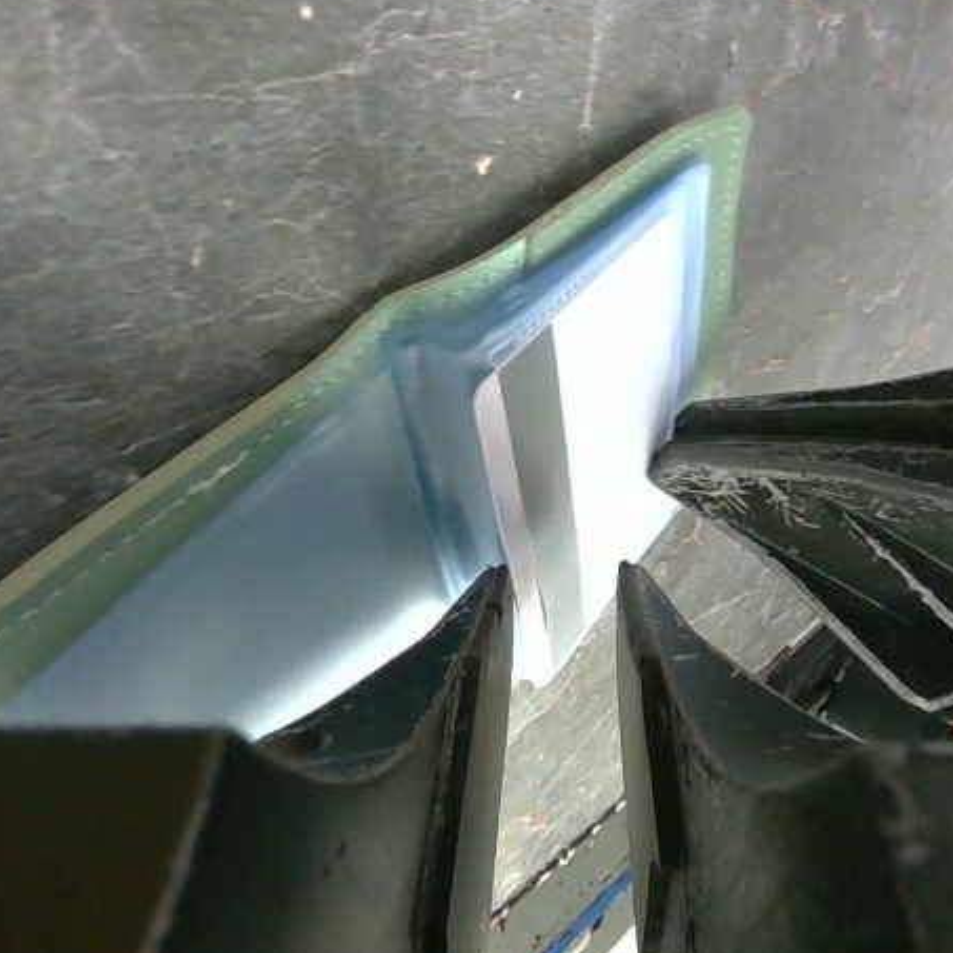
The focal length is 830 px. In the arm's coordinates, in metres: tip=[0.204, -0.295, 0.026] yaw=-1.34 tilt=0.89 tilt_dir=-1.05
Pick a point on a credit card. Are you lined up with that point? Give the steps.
Credit card: at (602, 404)
Spot straight below the gripper: (535, 573)
Error right in the image ≈ 0.019 m
Error up in the image ≈ 0.027 m
Image right, in the arm's axes = (cos(yaw), sin(yaw)) = (cos(-1.34), sin(-1.34)) = (0.229, -0.973)
Image up, in the arm's axes = (-sin(yaw), cos(yaw)) = (0.973, 0.229)
Move = error right × image right + error up × image up = 0.019 × (0.229, -0.973) + 0.027 × (0.973, 0.229) = (0.031, -0.012) m
Target = tip + move = (0.204, -0.295) + (0.031, -0.012) = (0.235, -0.307) m
Distance to move = √(0.031² + (-0.012)²) = 0.033 m
Lined up (within 0.02 m)? 0.033 ≥ 0.02, so no
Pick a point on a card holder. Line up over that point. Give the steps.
Card holder: at (247, 583)
Spot straight below the gripper: (535, 573)
Error right in the image ≈ -0.047 m
Error up in the image ≈ 0.026 m
Image right, in the arm's axes = (cos(yaw), sin(yaw)) = (cos(-1.34), sin(-1.34)) = (0.229, -0.973)
Image up, in the arm's axes = (-sin(yaw), cos(yaw)) = (0.973, 0.229)
Move = error right × image right + error up × image up = -0.047 × (0.229, -0.973) + 0.026 × (0.973, 0.229) = (0.015, 0.052) m
Target = tip + move = (0.204, -0.295) + (0.015, 0.052) = (0.219, -0.243) m
Distance to move = √(0.015² + 0.052²) = 0.054 m
Already lined up (within 0.02 m)? 0.054 ≥ 0.02, so no
